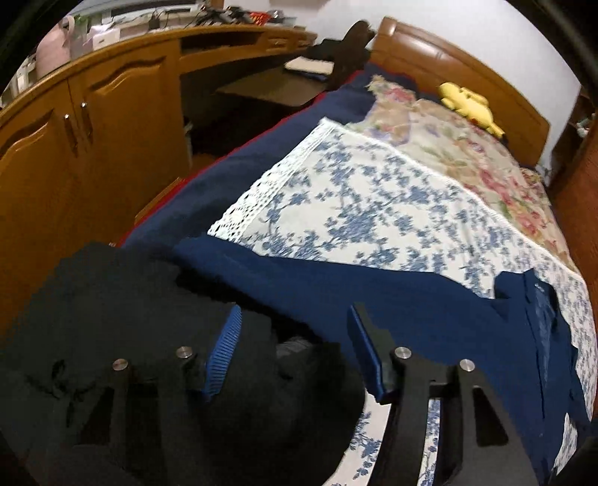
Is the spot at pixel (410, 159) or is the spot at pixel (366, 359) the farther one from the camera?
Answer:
The spot at pixel (410, 159)
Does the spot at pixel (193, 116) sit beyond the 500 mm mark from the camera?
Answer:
Yes
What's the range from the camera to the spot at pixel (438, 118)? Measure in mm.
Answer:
805 mm
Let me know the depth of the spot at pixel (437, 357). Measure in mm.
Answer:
170 mm
